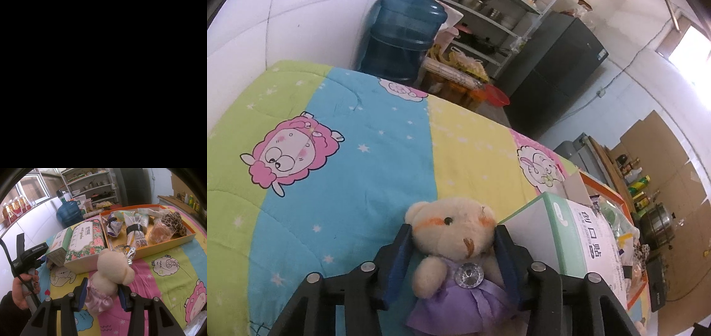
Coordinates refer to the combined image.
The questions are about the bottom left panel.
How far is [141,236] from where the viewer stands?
0.494 feet

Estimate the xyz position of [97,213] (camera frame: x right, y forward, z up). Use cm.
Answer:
(-6.0, 84.3, 54.5)

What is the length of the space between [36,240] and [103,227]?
522 mm

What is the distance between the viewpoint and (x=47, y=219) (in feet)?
1.848

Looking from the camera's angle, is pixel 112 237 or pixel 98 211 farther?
pixel 98 211

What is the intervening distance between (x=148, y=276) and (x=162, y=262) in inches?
1.99

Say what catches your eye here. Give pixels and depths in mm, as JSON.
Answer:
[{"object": "pink bear", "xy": [108, 279], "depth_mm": 94}]

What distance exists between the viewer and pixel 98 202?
161.1 centimetres

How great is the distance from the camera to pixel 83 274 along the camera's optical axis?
181mm

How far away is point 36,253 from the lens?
150mm

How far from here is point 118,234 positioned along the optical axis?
0.204m

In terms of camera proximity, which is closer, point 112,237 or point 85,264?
point 85,264

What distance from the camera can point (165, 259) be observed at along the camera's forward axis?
138 millimetres

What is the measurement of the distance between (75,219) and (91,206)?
568 mm

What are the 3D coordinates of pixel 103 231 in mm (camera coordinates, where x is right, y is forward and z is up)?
(3, 197, 71)

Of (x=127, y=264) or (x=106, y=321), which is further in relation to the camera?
(x=106, y=321)

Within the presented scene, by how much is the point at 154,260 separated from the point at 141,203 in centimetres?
207.0

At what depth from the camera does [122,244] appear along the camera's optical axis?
0.196 meters
